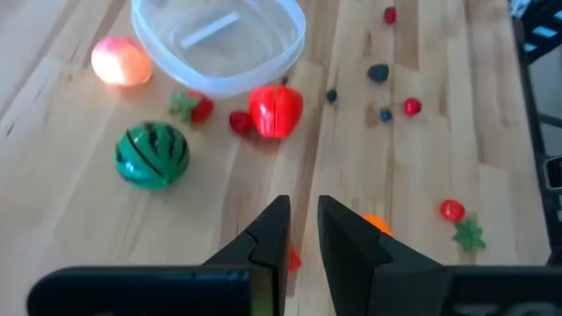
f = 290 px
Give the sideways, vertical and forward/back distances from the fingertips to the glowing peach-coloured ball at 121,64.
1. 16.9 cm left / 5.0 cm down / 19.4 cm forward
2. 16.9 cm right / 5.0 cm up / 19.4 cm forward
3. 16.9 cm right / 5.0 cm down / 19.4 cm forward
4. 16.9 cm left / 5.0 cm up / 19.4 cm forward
4
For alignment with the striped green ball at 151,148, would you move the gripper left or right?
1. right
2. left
2
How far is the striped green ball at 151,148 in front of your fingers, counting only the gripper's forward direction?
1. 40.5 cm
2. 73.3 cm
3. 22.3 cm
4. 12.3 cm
4
